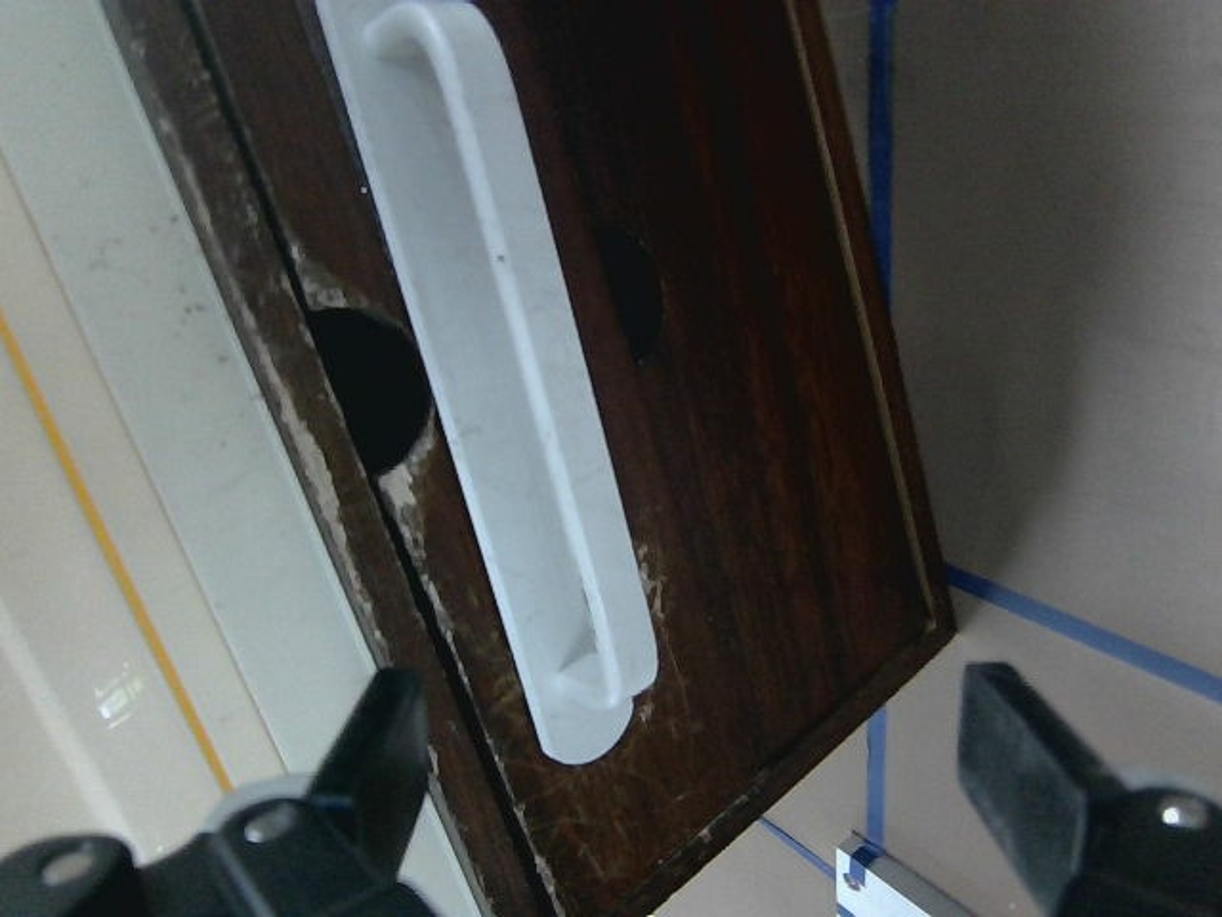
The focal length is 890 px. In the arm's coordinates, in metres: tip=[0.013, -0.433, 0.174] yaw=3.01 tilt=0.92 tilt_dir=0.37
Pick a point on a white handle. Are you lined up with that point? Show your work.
White handle: pixel (422, 71)
Spot straight below the gripper: (1150, 349)
Error right in the picture ≈ -0.108 m
Error up in the picture ≈ 0.084 m
Picture right, in the arm's axes = (cos(yaw), sin(yaw)) = (cos(3.01), sin(3.01)) = (-0.991, 0.131)
Picture up, in the arm's axes = (-sin(yaw), cos(yaw)) = (-0.131, -0.991)
Move = error right × picture right + error up × picture up = -0.108 × (-0.991, 0.131) + 0.084 × (-0.131, -0.991) = (0.096, -0.097) m
Target = tip + move = (0.013, -0.433) + (0.096, -0.097) = (0.109, -0.530) m
Length of the move = √(0.096² + (-0.097)²) = 0.136 m
Lined up (within 0.02 m)? 0.136 ≥ 0.02, so no
